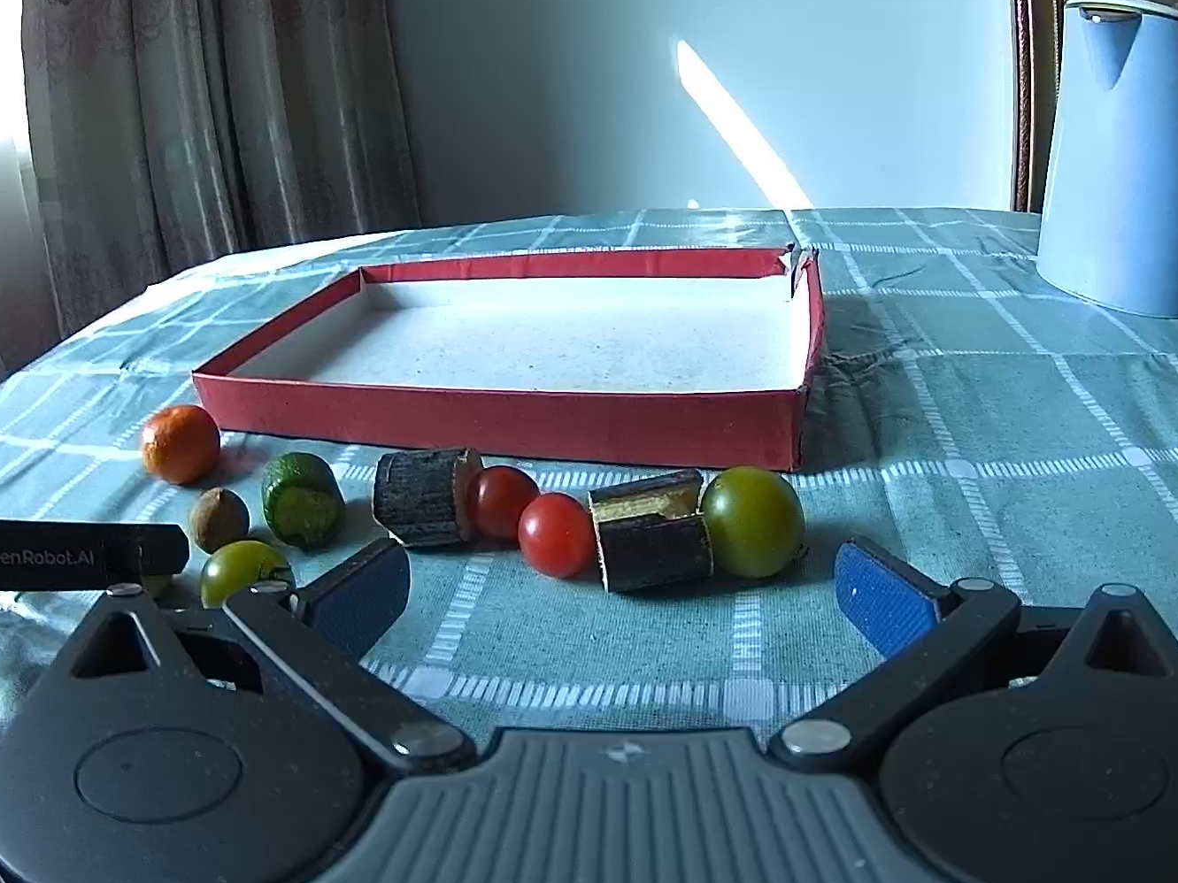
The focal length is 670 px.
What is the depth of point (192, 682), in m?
0.056
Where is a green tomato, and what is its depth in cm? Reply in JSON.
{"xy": [753, 521], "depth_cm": 19.0}
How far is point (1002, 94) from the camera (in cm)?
86.7
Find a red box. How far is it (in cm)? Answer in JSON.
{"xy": [506, 427], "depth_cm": 26.6}
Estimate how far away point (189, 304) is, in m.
0.569
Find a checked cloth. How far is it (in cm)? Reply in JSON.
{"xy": [1027, 503], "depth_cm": 21.4}
